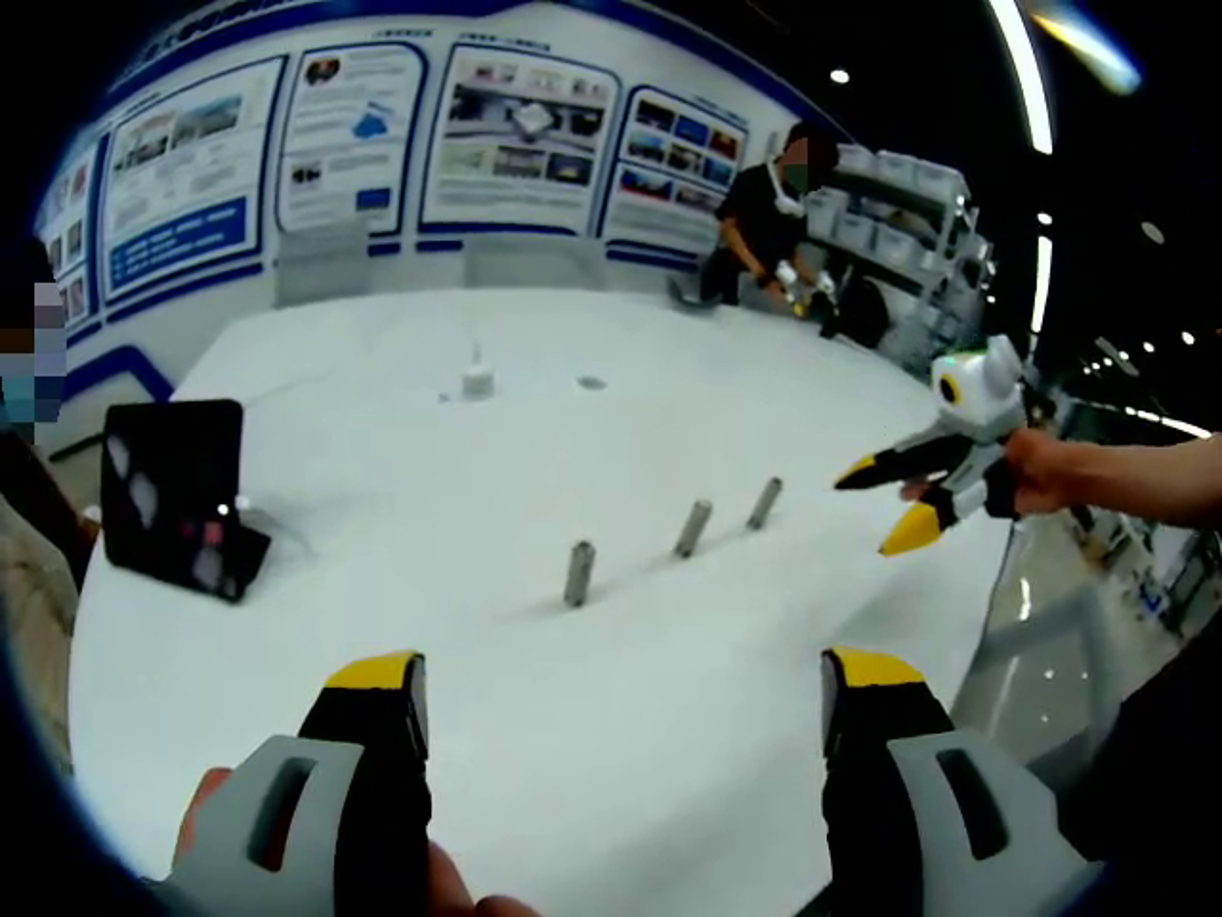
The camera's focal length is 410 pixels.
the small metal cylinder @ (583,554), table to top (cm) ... 5.6
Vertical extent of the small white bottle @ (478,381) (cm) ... 4.2
